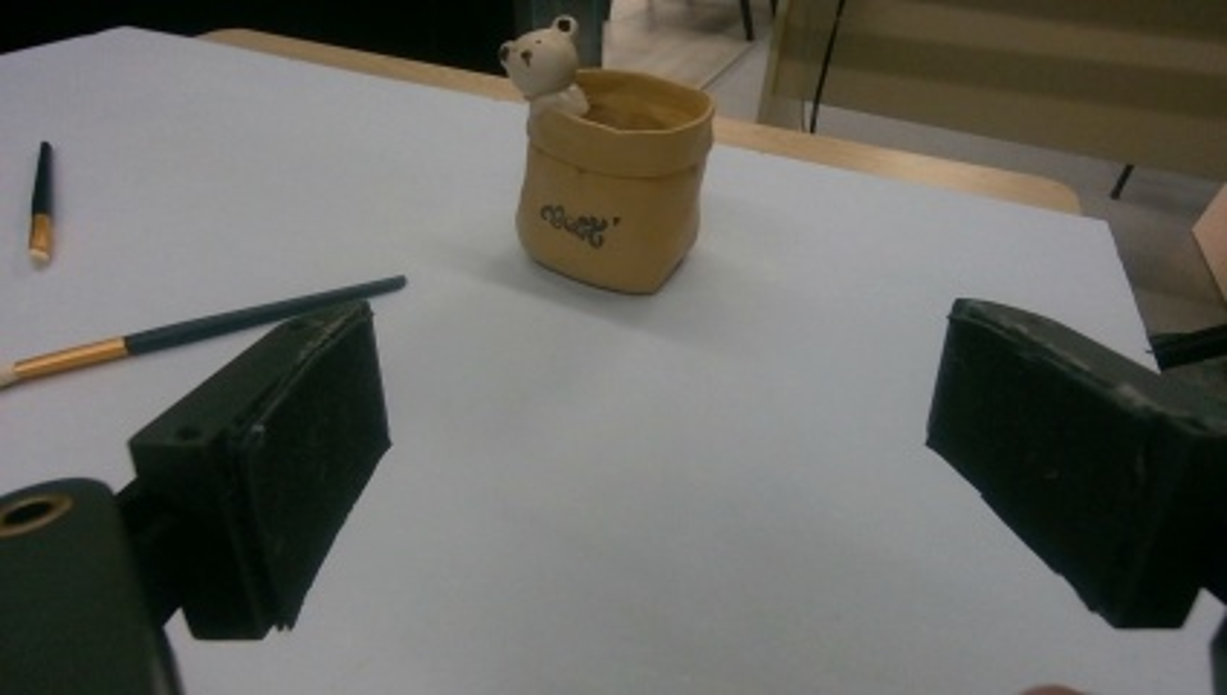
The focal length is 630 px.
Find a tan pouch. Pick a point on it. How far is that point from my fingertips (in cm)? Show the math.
Where the fingertips would meet: at (661, 396), depth ≈ 11.2 cm
Tan pouch: at (606, 215), depth ≈ 26.0 cm
Ahead = object depth - fingertip depth = 26.0 - 11.2 = 14.8 cm
Right of the fingertips ≈ -1.1 cm
Down from the fingertips ≈ -6.4 cm
Distance = sqrt(ahead^2 + right^2 + down^2) = sqrt(14.8^2 + (-1.1)^2 + (-6.4)^2) = 16.2 cm
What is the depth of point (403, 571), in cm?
18.1
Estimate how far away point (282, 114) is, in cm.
43.8
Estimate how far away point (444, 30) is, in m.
1.405
